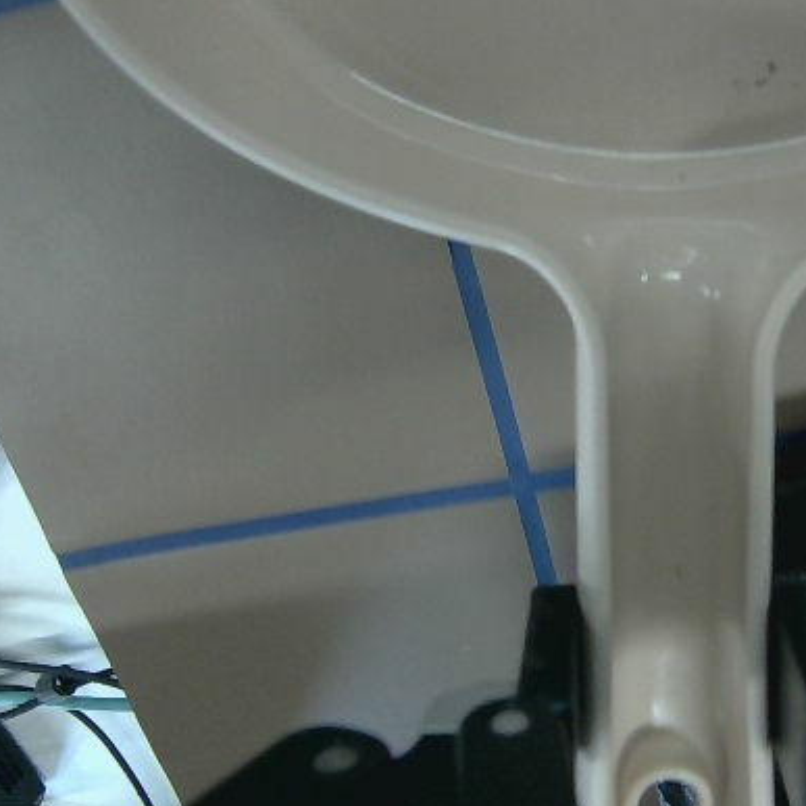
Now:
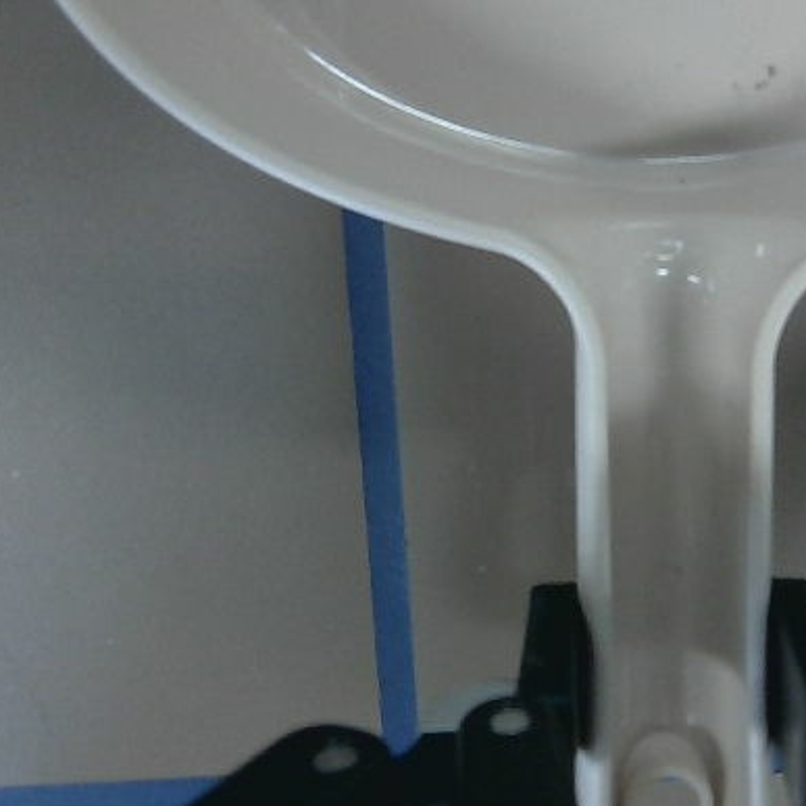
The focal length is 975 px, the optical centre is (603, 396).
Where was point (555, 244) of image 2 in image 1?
moved
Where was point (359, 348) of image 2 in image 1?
out of view
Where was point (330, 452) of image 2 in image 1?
out of view
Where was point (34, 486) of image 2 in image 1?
out of view
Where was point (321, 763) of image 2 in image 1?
on the gripper
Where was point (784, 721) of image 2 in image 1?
on the gripper
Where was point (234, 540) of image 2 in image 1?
out of view
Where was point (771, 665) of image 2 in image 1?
on the gripper
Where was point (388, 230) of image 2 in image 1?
out of view
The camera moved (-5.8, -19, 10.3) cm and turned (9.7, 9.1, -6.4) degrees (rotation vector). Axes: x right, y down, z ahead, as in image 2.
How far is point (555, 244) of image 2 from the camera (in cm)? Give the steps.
Match in image 1: it moved, so can't triangulate
Depth by eye ~ 15.2 cm
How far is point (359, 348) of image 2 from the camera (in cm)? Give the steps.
Match in image 1: out of view, so can't triangulate
Depth by eye ~ 24.2 cm
